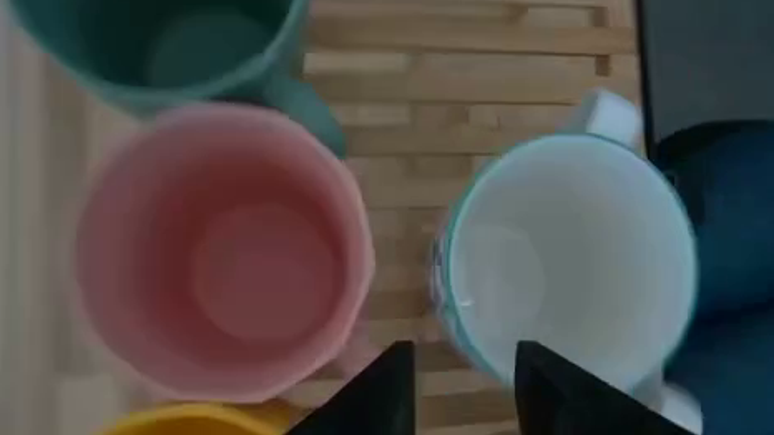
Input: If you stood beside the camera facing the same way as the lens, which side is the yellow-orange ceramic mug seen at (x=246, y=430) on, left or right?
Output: left
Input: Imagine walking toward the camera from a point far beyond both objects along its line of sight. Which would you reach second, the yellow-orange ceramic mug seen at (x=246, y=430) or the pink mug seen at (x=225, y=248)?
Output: the yellow-orange ceramic mug
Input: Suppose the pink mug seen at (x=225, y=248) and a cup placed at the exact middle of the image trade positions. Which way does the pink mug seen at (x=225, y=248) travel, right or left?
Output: right
